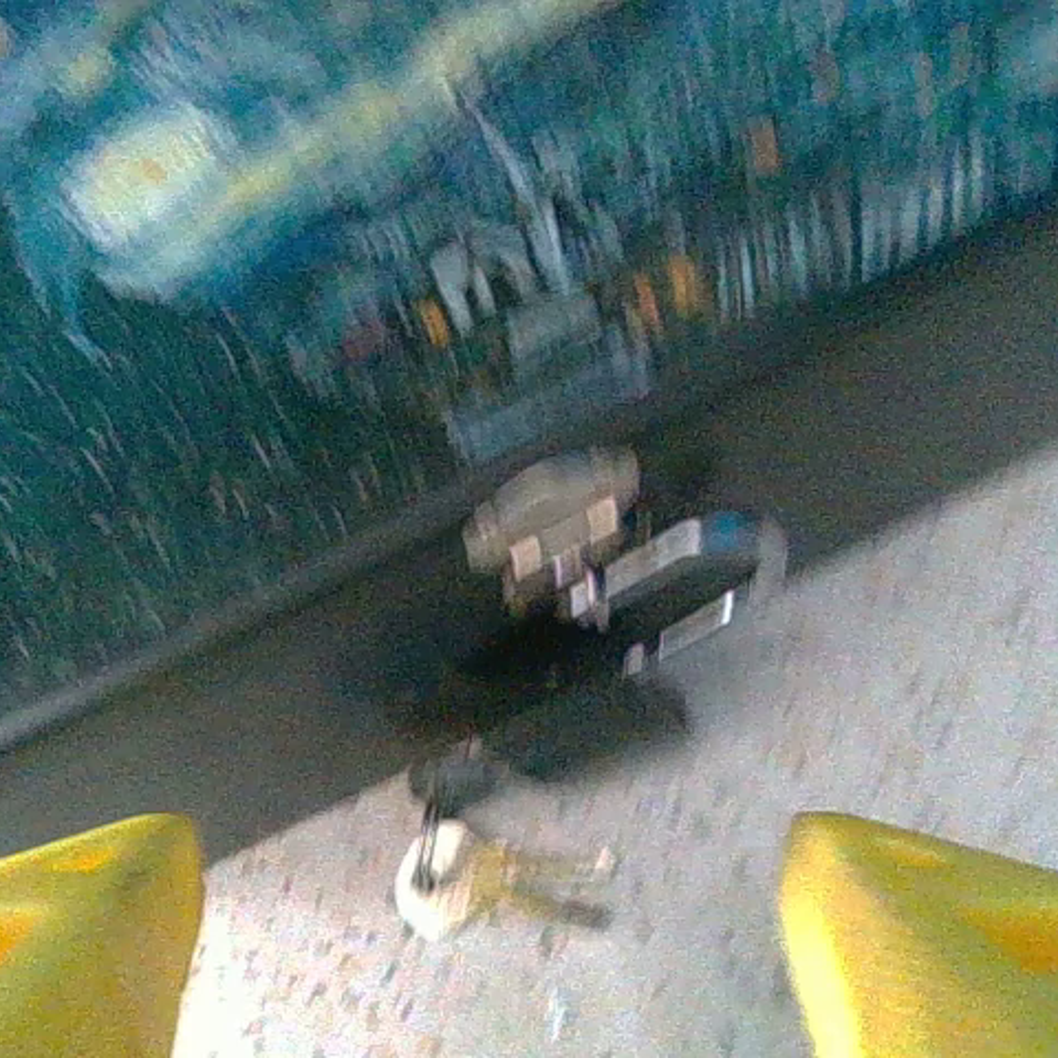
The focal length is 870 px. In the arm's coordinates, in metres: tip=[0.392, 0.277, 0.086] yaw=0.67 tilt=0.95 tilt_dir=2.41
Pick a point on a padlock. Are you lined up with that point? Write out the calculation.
Padlock: at (673, 585)
Spot straight below the gripper: (587, 903)
Offset right in the picture ≈ 0.022 m
Offset up in the picture ≈ 0.040 m
Picture right, in the arm's axes = (cos(yaw), sin(yaw)) = (cos(0.67), sin(0.67)) = (0.784, 0.621)
Picture up, in the arm's axes = (-sin(yaw), cos(yaw)) = (-0.621, 0.784)
Move = offset right × picture right + offset up × picture up = 0.022 × (0.784, 0.621) + 0.040 × (-0.621, 0.784) = (-0.008, 0.045) m
Target = tip + move = (0.392, 0.277) + (-0.008, 0.045) = (0.384, 0.322) m
Length of the move = √((-0.008)² + 0.045²) = 0.046 m
Lined up (within 0.02 m)? 0.046 ≥ 0.02, so no
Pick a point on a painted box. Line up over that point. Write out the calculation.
Painted box: at (210, 329)
Spot straight below the gripper: (587, 903)
Offset right in the picture ≈ -0.038 m
Offset up in the picture ≈ 0.073 m
Picture right, in the arm's axes = (cos(yaw), sin(yaw)) = (cos(0.67), sin(0.67)) = (0.784, 0.621)
Picture up, in the arm's axes = (-sin(yaw), cos(yaw)) = (-0.621, 0.784)
Move = offset right × picture right + offset up × picture up = -0.038 × (0.784, 0.621) + 0.073 × (-0.621, 0.784) = (-0.075, 0.034) m
Target = tip + move = (0.392, 0.277) + (-0.075, 0.034) = (0.317, 0.311) m
Length of the move = √((-0.075)² + 0.034²) = 0.082 m
Lined up before moving (within 0.02 m)? 0.082 ≥ 0.02, so no
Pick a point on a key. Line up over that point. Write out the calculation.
Key: at (519, 878)
Spot straight below the gripper: (587, 903)
Offset right in the picture ≈ -0.013 m
Offset up in the picture ≈ 0.005 m
Picture right, in the arm's axes = (cos(yaw), sin(yaw)) = (cos(0.67), sin(0.67)) = (0.784, 0.621)
Picture up, in the arm's axes = (-sin(yaw), cos(yaw)) = (-0.621, 0.784)
Move = offset right × picture right + offset up × picture up = -0.013 × (0.784, 0.621) + 0.005 × (-0.621, 0.784) = (-0.013, -0.004) m
Target = tip + move = (0.392, 0.277) + (-0.013, -0.004) = (0.379, 0.273) m
Length of the move = √((-0.013)² + (-0.004)²) = 0.014 m
Lined up before moving (within 0.02 m)? 0.014 < 0.02, so yes
